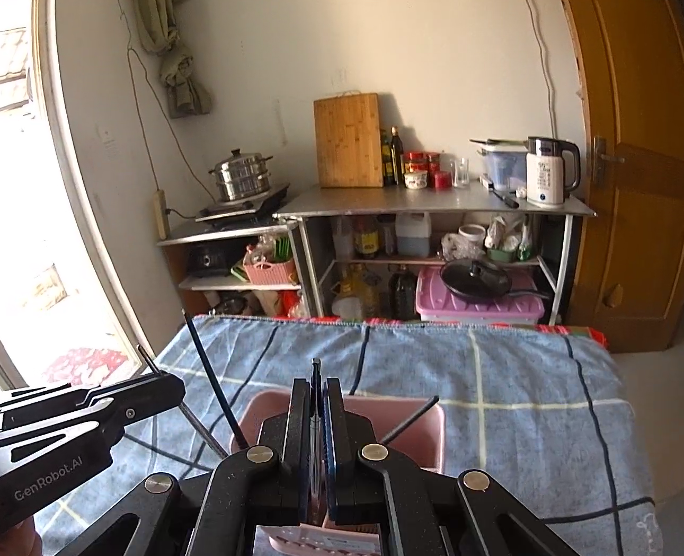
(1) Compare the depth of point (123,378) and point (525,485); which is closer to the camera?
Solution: point (525,485)
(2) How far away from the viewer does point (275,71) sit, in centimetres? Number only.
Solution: 136
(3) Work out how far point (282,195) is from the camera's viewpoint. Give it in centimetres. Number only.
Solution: 146
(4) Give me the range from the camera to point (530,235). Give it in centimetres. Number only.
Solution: 129
